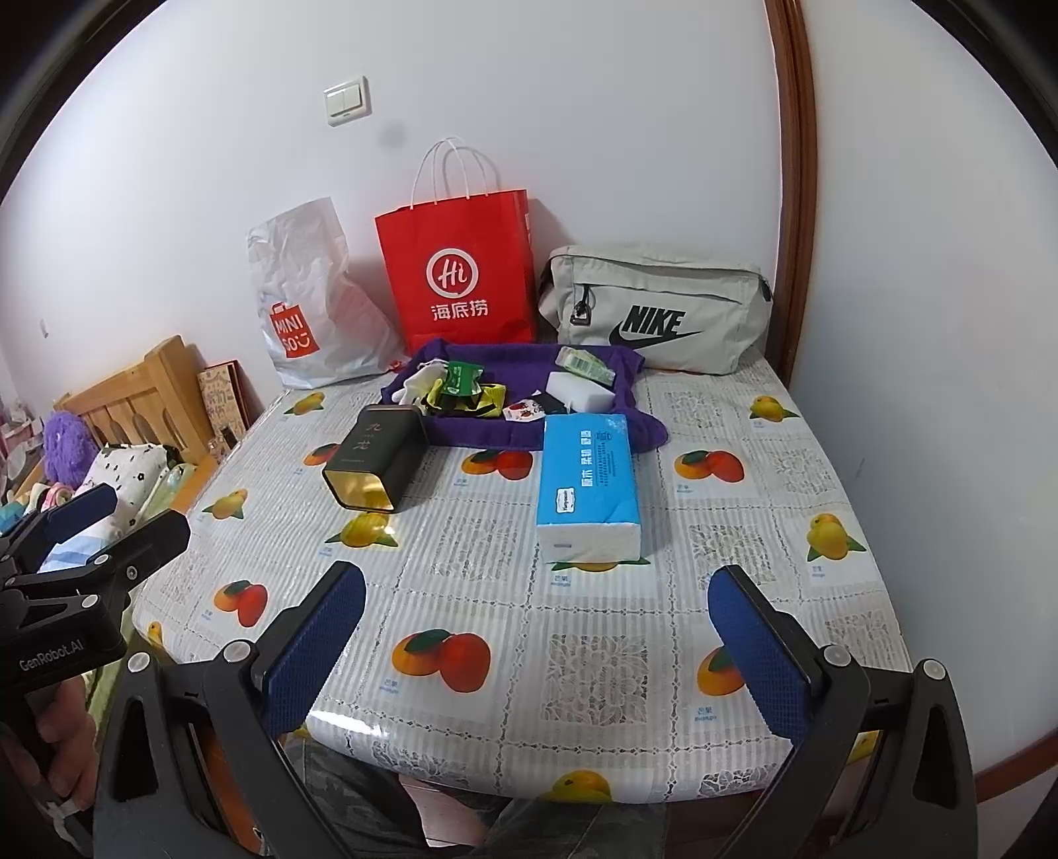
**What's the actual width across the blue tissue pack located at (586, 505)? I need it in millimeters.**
It measures about 84 mm.

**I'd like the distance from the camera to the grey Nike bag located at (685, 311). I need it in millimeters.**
Roughly 556 mm.

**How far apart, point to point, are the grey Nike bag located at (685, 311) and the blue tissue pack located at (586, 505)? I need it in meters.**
Around 0.379 m, point to point.

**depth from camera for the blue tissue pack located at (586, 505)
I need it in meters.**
Around 0.337 m.

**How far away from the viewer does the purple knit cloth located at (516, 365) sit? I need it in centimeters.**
Depth: 63.8 cm.

